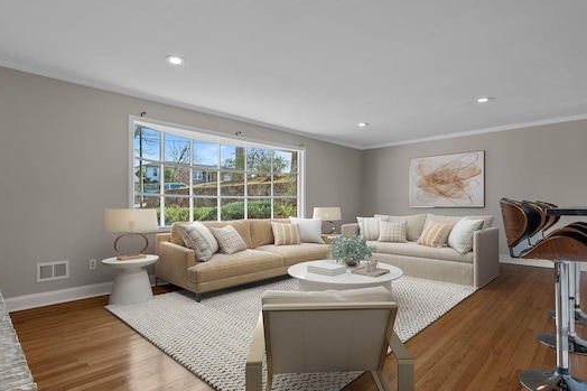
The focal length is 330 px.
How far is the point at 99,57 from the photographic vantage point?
118 inches

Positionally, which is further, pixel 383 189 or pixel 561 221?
pixel 383 189

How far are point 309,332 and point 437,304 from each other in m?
2.51

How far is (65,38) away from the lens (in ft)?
8.71

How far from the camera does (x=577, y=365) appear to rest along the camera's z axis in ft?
7.29

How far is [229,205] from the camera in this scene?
210 inches

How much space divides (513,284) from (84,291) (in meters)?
5.27

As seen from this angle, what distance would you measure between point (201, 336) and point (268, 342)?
1.30 meters

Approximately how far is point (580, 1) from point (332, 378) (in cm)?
294

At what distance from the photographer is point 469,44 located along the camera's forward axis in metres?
2.93

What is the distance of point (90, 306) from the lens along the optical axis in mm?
3220

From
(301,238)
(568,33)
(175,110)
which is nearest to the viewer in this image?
(568,33)

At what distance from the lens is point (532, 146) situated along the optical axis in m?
5.71

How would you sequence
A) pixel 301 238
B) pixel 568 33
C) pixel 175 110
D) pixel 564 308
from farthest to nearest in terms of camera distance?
pixel 301 238 → pixel 175 110 → pixel 568 33 → pixel 564 308

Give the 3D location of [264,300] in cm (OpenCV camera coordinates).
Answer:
(-13, 47, 142)

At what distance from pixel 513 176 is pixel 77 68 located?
656 cm

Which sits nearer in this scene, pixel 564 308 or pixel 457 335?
pixel 564 308

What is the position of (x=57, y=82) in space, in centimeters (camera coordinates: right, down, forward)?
(-253, -121, 340)

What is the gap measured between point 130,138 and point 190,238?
149 cm

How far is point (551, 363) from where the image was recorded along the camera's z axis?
223 centimetres

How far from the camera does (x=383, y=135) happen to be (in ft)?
21.8

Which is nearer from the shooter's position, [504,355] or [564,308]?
[564,308]

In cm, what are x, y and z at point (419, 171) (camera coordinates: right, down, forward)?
(254, -47, 689)
